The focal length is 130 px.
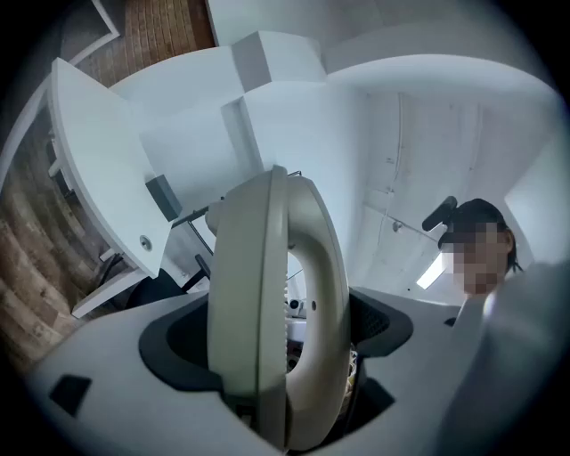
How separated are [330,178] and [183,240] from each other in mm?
1336

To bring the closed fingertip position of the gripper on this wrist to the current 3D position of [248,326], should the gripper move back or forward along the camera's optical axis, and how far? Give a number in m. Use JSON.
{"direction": "back", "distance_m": 0.046}

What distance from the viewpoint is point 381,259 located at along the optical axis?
2252mm

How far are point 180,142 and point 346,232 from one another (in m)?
2.115

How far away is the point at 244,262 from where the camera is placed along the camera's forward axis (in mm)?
77

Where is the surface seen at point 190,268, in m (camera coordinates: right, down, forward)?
(-0.889, 0.405, 1.076)

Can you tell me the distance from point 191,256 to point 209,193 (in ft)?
2.064

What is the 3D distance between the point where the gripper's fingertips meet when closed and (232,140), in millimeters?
760

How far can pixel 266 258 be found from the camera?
2.98 inches

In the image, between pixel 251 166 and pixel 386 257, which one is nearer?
pixel 251 166

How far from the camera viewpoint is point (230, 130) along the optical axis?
57.0 cm

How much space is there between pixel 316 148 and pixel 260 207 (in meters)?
1.022

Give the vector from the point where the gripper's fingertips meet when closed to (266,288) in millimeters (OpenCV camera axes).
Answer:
(-18, -19, -40)

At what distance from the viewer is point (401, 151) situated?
1.174m

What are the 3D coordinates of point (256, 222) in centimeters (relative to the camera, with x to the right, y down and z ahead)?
(-1.8, -0.2, 8.4)

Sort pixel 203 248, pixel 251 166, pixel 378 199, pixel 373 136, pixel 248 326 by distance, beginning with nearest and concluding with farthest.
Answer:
1. pixel 248 326
2. pixel 251 166
3. pixel 203 248
4. pixel 373 136
5. pixel 378 199

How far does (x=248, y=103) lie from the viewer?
0.526 meters

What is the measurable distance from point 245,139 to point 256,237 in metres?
0.758

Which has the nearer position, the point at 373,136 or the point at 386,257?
the point at 373,136

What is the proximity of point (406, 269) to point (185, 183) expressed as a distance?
3.126 metres

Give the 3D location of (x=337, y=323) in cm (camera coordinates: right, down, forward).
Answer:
(3.7, 7.0, 8.0)

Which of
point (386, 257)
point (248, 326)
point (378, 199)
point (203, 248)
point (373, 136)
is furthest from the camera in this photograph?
point (386, 257)

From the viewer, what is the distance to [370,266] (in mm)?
2581

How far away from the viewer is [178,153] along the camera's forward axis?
1.674ft

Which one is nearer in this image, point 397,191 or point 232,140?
point 232,140

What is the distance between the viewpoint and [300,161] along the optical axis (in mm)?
899

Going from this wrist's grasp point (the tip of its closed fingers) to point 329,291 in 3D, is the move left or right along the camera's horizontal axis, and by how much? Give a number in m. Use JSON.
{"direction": "right", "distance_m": 0.024}
